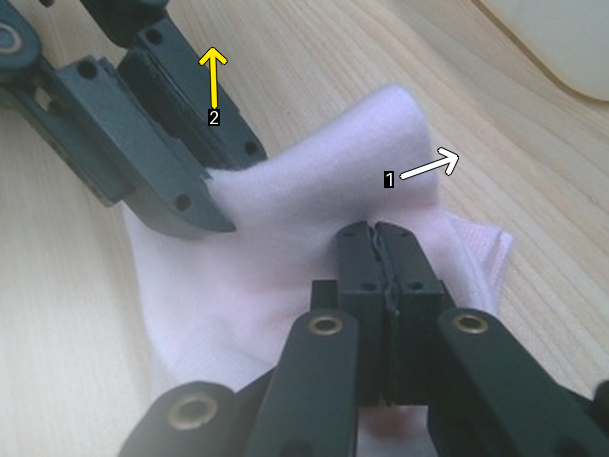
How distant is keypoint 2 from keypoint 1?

approx. 10.4 cm

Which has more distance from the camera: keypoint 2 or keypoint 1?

keypoint 2

